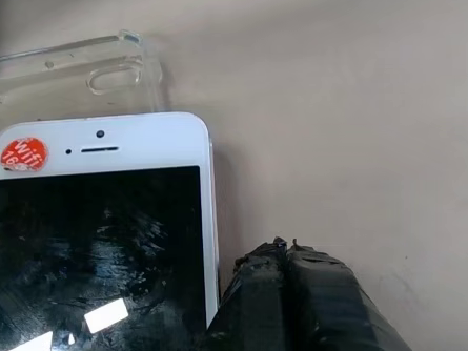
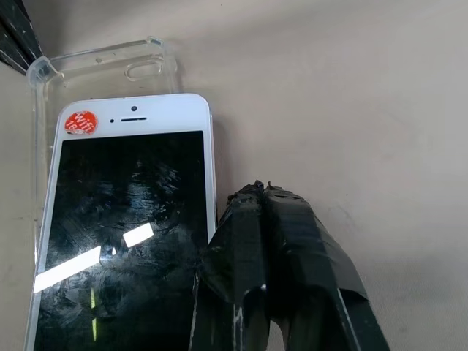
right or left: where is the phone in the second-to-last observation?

Left

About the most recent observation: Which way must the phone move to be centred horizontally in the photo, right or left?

Right

